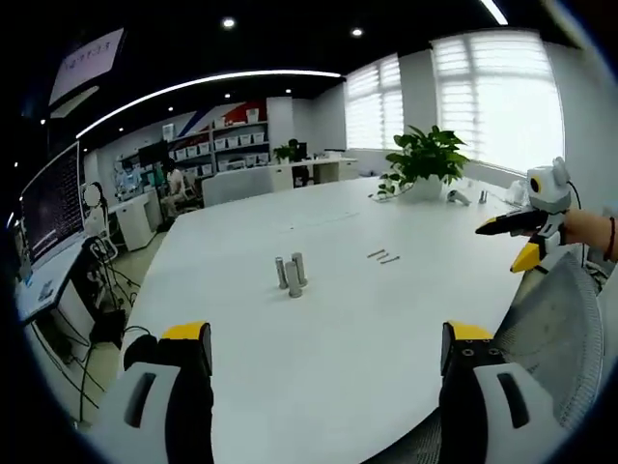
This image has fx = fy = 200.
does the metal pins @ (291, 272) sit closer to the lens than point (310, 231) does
Yes.
